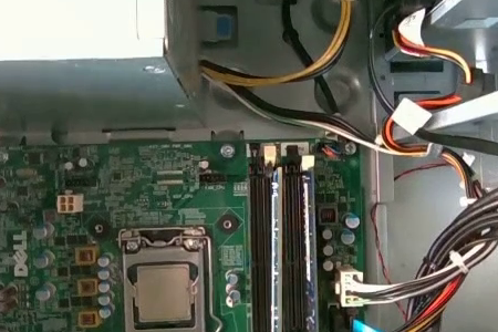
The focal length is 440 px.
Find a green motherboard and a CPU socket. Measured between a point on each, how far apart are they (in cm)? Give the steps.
Green motherboard: pixel (59, 272), depth ≈ 25.6 cm
CPU socket: pixel (165, 261), depth ≈ 25.4 cm
Gap in the image plane ≈ 6.3 cm
Depth gap = 25.6 − 25.4 = 0.2 cm
Total distance = √(gap in the image plane² + depth gap²) = √(6.3² + 0.2²) = 6.3 cm
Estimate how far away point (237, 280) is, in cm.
26.0
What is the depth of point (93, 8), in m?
0.117
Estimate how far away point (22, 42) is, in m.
0.116
